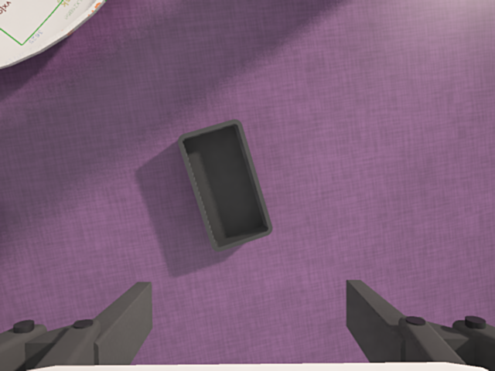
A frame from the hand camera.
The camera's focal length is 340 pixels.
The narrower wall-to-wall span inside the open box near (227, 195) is 4 centimetres.
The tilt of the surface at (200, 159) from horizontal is 0 deg.
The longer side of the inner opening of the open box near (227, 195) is 7 centimetres.
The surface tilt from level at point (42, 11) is 18 deg.
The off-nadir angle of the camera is 10 deg.
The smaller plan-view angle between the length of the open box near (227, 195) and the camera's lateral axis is 73 deg.
